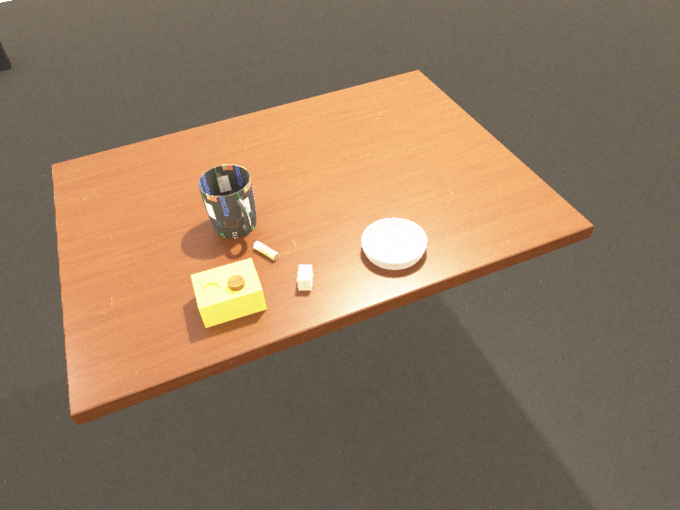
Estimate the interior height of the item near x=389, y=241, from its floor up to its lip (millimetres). 21 millimetres
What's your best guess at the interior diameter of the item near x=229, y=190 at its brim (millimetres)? 85 millimetres
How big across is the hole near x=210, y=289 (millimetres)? 30 millimetres
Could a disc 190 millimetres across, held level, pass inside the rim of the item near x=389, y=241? nope
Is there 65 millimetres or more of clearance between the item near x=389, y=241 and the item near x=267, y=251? yep
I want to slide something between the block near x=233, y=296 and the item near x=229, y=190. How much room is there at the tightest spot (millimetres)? 74 millimetres
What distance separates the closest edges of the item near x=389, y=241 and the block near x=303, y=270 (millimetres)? 91 millimetres
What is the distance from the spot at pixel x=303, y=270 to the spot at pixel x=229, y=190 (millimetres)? 235 millimetres
